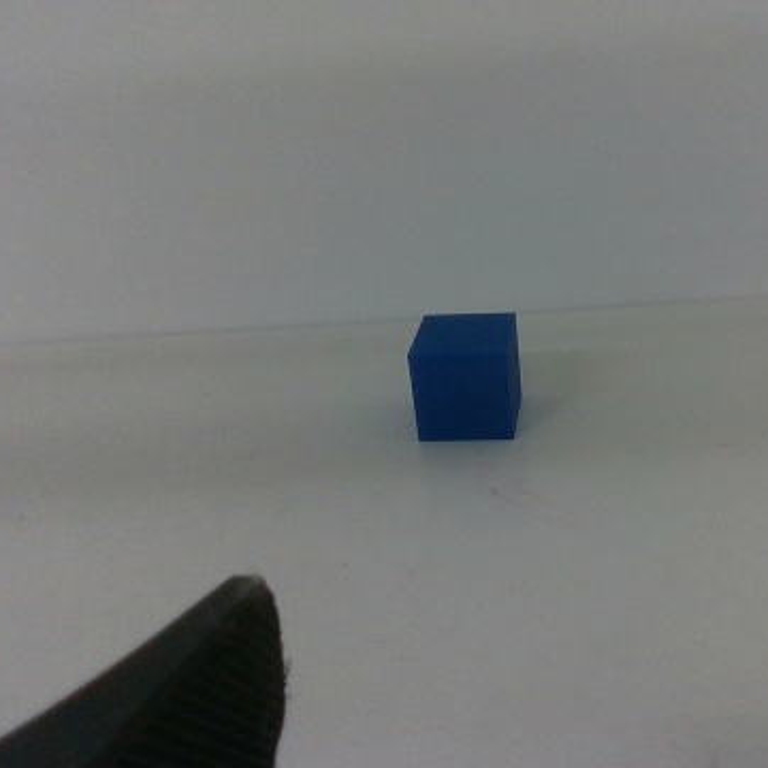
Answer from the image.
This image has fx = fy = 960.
Give me the width of the blue cube located at 464,353, please.
A) 0.054m B) 0.249m C) 0.090m D) 0.150m
Answer:
A
How far is the blue cube located at 464,353 from where the picture was taken?
A) 0.262m B) 0.468m C) 0.147m
Answer:
B
